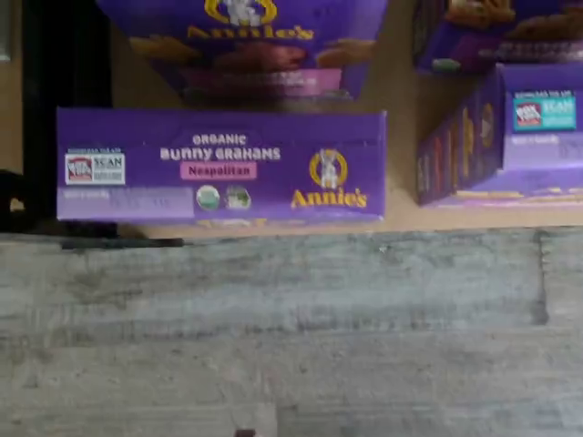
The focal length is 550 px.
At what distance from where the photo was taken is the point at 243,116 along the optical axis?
0.226 meters

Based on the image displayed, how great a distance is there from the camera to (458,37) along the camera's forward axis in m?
0.350

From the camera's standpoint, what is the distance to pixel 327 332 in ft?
1.616

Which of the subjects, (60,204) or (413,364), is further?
(413,364)

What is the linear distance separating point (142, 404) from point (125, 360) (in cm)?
4.3

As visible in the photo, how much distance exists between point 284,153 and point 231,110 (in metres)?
0.226

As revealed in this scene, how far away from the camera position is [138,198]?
0.746 feet

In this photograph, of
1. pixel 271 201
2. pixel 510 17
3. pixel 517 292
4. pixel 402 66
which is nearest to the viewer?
pixel 271 201

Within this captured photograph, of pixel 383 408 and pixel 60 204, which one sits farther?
pixel 383 408

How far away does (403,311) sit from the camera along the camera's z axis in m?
0.490

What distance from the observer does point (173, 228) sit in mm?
427

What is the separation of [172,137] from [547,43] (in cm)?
25.9

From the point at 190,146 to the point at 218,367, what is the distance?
0.315m

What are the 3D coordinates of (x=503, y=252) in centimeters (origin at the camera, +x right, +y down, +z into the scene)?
(18.1, 2.2, 48.8)

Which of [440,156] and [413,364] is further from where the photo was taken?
[413,364]

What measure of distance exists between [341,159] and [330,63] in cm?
12.8

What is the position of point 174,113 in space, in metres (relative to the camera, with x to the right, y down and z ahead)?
(-0.052, -0.048, 0.228)

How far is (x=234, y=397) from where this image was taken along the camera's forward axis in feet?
1.620

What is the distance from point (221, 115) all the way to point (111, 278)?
0.327 metres

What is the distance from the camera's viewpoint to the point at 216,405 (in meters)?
0.494

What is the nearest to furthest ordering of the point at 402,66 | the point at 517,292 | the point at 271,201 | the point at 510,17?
the point at 271,201, the point at 510,17, the point at 402,66, the point at 517,292

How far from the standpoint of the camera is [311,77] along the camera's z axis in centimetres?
36.3

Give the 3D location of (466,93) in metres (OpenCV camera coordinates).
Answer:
(0.129, -0.104, 0.423)
